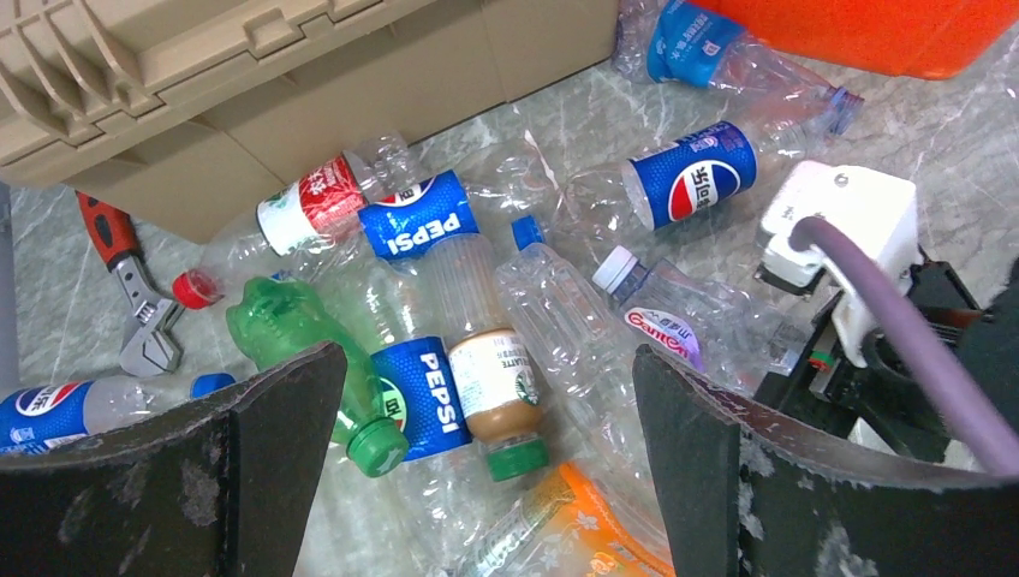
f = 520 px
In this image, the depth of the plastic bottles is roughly 34.3 cm.
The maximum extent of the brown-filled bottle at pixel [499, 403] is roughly 16.8 cm.
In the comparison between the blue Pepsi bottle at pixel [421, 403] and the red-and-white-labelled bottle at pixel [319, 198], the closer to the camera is the blue Pepsi bottle.
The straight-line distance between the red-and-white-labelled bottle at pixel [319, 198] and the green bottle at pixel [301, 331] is 11.1 cm.
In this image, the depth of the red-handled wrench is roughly 45.8 cm.
